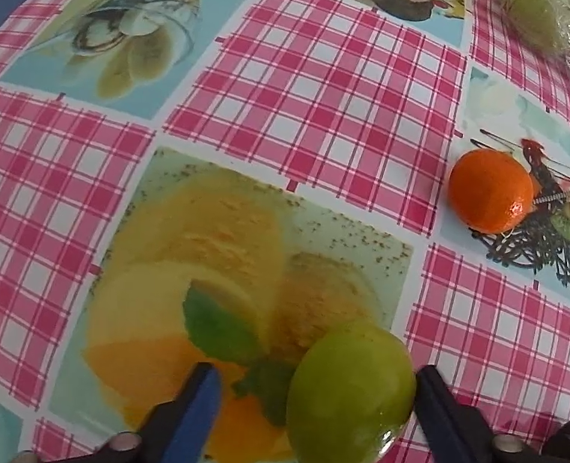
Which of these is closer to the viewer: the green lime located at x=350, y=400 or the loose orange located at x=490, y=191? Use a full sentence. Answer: Of the green lime located at x=350, y=400 and the loose orange located at x=490, y=191, nearest the camera position is the green lime.
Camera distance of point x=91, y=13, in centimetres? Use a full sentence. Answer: From the lens, point x=91, y=13 is about 16.9 cm away.
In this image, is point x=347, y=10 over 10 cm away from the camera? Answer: Yes.
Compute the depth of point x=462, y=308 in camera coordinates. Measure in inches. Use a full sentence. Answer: Looking through the camera, point x=462, y=308 is about 5.4 in away.
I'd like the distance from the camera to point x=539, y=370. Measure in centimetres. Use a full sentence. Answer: Seen from the camera, point x=539, y=370 lies at a depth of 13.2 cm.
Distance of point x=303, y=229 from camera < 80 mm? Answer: No.
